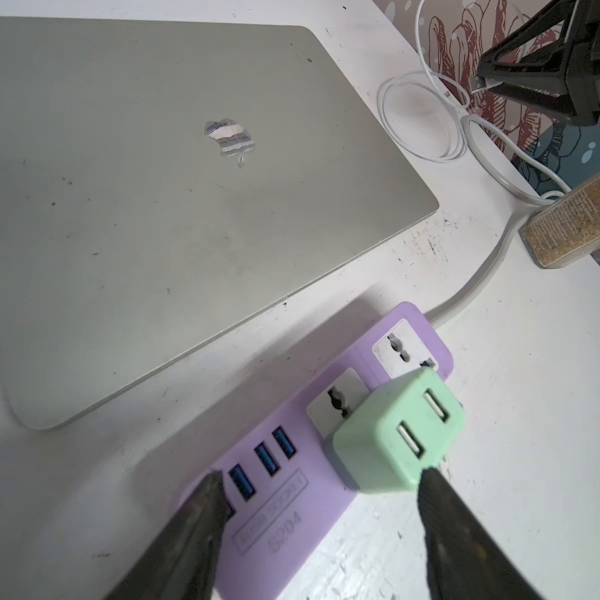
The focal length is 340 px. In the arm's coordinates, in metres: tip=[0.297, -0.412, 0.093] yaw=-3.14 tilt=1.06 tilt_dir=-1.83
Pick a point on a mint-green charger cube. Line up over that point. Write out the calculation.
Mint-green charger cube: at (395, 436)
Where the gripper would land: (268, 490)
Offset right in the image ~ 0.030 m
Offset up in the image ~ 0.014 m
Image right, in the arm's axes = (cos(yaw), sin(yaw)) = (cos(-3.14), sin(-3.14)) = (-1.000, -0.002)
Image up, in the arm's axes = (-sin(yaw), cos(yaw)) = (0.002, -1.000)
Move = offset right * image right + offset up * image up = 0.030 * (-1.000, -0.002) + 0.014 * (0.002, -1.000) = (-0.030, -0.014) m
New position = tip + move = (0.297, -0.412) + (-0.030, -0.014) = (0.267, -0.426) m
Length of the move = sqrt((-0.030)**2 + (-0.014)**2) = 0.033 m
Lined up before moving (within 0.02 m)? 0.033 >= 0.02, so no
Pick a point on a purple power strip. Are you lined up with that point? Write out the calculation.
Purple power strip: at (278, 523)
Where the gripper would land: (268, 490)
Offset right in the image ~ 0.005 m
Offset up in the image ~ -0.010 m
Image right, in the arm's axes = (cos(yaw), sin(yaw)) = (cos(-3.14), sin(-3.14)) = (-1.000, -0.002)
Image up, in the arm's axes = (-sin(yaw), cos(yaw)) = (0.002, -1.000)
Move = offset right * image right + offset up * image up = 0.005 * (-1.000, -0.002) + (-0.010) * (0.002, -1.000) = (-0.005, 0.010) m
New position = tip + move = (0.297, -0.412) + (-0.005, 0.010) = (0.292, -0.402) m
Length of the move = sqrt((-0.005)**2 + 0.010**2) = 0.011 m
Lined up (within 0.02 m)? 0.011 < 0.02, so yes
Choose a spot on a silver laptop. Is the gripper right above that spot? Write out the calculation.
Silver laptop: at (145, 173)
Where the gripper would land: (268, 490)
Offset right in the image ~ -0.078 m
Offset up in the image ~ 0.144 m
Image right, in the arm's axes = (cos(yaw), sin(yaw)) = (cos(-3.14), sin(-3.14)) = (-1.000, -0.002)
Image up, in the arm's axes = (-sin(yaw), cos(yaw)) = (0.002, -1.000)
Move = offset right * image right + offset up * image up = -0.078 * (-1.000, -0.002) + 0.144 * (0.002, -1.000) = (0.078, -0.144) m
New position = tip + move = (0.297, -0.412) + (0.078, -0.144) = (0.375, -0.556) m
Length of the move = sqrt(0.078**2 + (-0.144)**2) = 0.164 m
Lined up (within 0.02 m)? 0.164 >= 0.02, so no
